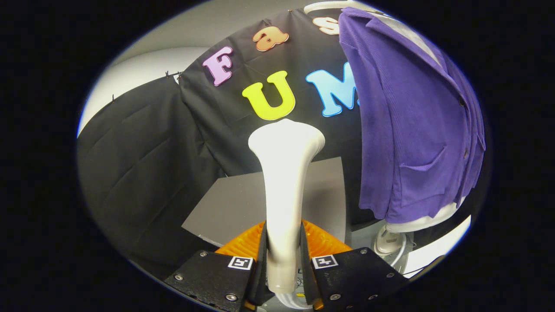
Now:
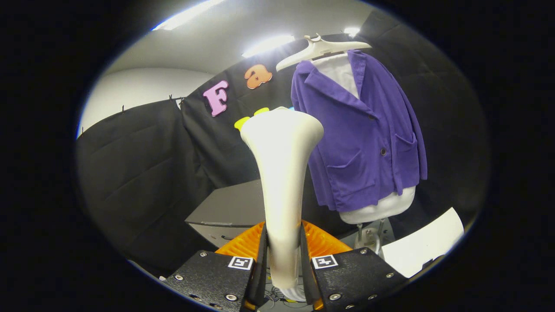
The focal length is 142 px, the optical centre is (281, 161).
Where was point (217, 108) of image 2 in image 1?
[220, 76]
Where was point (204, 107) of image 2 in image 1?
[204, 77]
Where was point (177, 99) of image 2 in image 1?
[175, 75]
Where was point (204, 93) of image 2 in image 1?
[204, 63]
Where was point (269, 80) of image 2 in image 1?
[285, 41]
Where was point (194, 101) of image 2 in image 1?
[193, 73]
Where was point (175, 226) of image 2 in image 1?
[180, 219]
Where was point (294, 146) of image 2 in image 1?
moved
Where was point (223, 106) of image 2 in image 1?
[228, 73]
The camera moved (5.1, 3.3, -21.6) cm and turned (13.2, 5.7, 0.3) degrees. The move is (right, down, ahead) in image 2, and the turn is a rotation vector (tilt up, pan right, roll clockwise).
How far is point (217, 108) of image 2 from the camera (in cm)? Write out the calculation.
Same point in image 1: (220, 76)
Lens distortion: too large to triangulate
Depth ≈ 99.2 cm
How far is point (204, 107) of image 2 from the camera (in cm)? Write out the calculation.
Same point in image 1: (204, 77)
Lens distortion: too large to triangulate
Depth ≈ 99.8 cm
